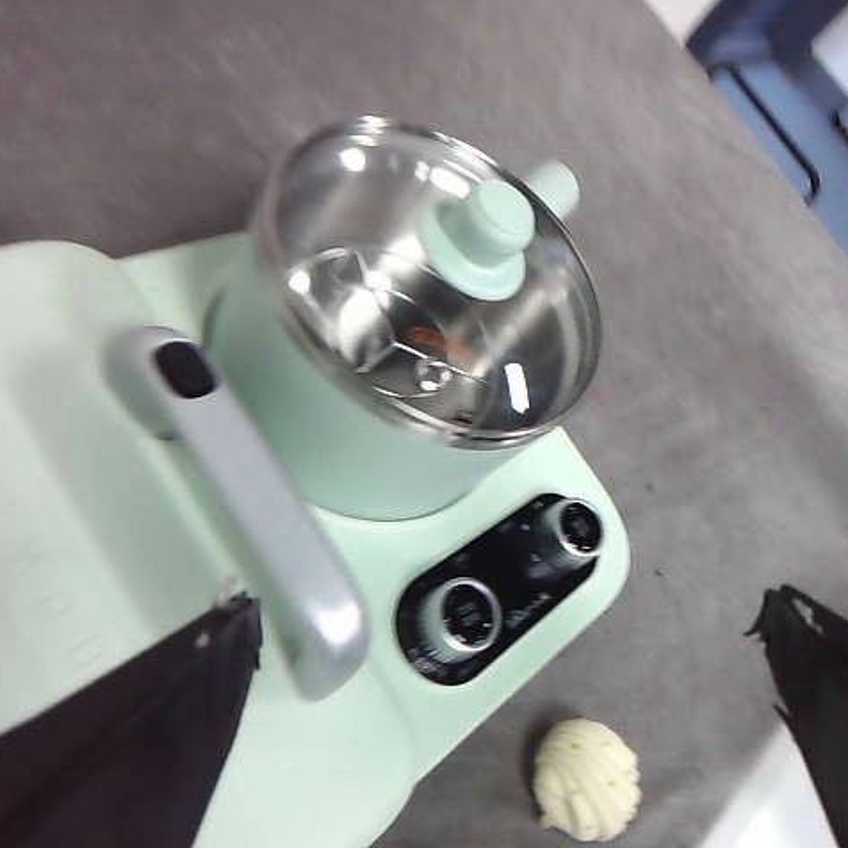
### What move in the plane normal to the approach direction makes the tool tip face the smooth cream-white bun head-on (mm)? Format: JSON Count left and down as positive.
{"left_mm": -34, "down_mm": 233}

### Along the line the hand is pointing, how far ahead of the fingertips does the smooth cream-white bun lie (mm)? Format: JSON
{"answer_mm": 203}

